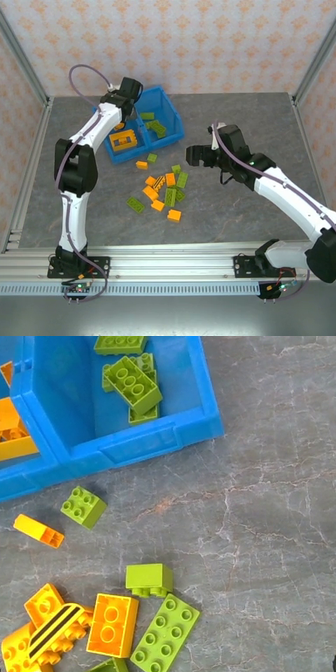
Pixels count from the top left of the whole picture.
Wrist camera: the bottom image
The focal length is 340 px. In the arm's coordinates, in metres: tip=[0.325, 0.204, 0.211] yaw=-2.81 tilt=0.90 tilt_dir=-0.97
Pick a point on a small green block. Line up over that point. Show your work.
Small green block: at (148, 578)
Where the gripper would land: (244, 654)
Gap right in the image ≈ -0.068 m
Gap up in the image ≈ 0.058 m
Image right, in the arm's axes = (cos(yaw), sin(yaw)) = (cos(-2.81), sin(-2.81)) = (-0.946, -0.326)
Image up, in the arm's axes = (-sin(yaw), cos(yaw)) = (0.326, -0.946)
Move = gap right × image right + gap up × image up = -0.068 × (-0.946, -0.326) + 0.058 × (0.326, -0.946) = (0.083, -0.033) m
New position = tip + move = (0.325, 0.204) + (0.083, -0.033) = (0.408, 0.171) m
Length of the move = √(0.083² + (-0.033)²) = 0.089 m
Already lined up (within 0.02 m)? 0.089 ≥ 0.02, so no
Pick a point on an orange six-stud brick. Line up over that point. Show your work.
Orange six-stud brick: at (112, 624)
Where the gripper would land: (244, 654)
Gap right in the image ≈ -0.105 m
Gap up in the image ≈ 0.024 m
Image right, in the arm's axes = (cos(yaw), sin(yaw)) = (cos(-2.81), sin(-2.81)) = (-0.946, -0.326)
Image up, in the arm's axes = (-sin(yaw), cos(yaw)) = (0.326, -0.946)
Move = gap right × image right + gap up × image up = -0.105 × (-0.946, -0.326) + 0.024 × (0.326, -0.946) = (0.107, 0.012) m
New position = tip + move = (0.325, 0.204) + (0.107, 0.012) = (0.432, 0.216) m
Length of the move = √(0.107² + 0.012²) = 0.108 m
Already lined up (within 0.02 m)? 0.108 ≥ 0.02, so no
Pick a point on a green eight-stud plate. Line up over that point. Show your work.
Green eight-stud plate: at (165, 634)
Where the gripper would land: (244, 654)
Gap right in the image ≈ -0.062 m
Gap up in the image ≈ 0.016 m
Image right, in the arm's axes = (cos(yaw), sin(yaw)) = (cos(-2.81), sin(-2.81)) = (-0.946, -0.326)
Image up, in the arm's axes = (-sin(yaw), cos(yaw)) = (0.326, -0.946)
Move = gap right × image right + gap up × image up = -0.062 × (-0.946, -0.326) + 0.016 × (0.326, -0.946) = (0.064, 0.005) m
New position = tip + move = (0.325, 0.204) + (0.064, 0.005) = (0.389, 0.209) m
Length of the move = √(0.064² + 0.005²) = 0.064 m
Already lined up (within 0.02 m)? 0.064 ≥ 0.02, so no
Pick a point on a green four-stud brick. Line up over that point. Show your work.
Green four-stud brick: at (83, 505)
Where the gripper would land: (244, 654)
Gap right in the image ≈ -0.143 m
Gap up in the image ≈ 0.139 m
Image right, in the arm's axes = (cos(yaw), sin(yaw)) = (cos(-2.81), sin(-2.81)) = (-0.946, -0.326)
Image up, in the arm's axes = (-sin(yaw), cos(yaw)) = (0.326, -0.946)
Move = gap right × image right + gap up × image up = -0.143 × (-0.946, -0.326) + 0.139 × (0.326, -0.946) = (0.181, -0.085) m
New position = tip + move = (0.325, 0.204) + (0.181, -0.085) = (0.506, 0.119) m
Length of the move = √(0.181² + (-0.085)²) = 0.200 m
Already lined up (within 0.02 m)? 0.200 ≥ 0.02, so no
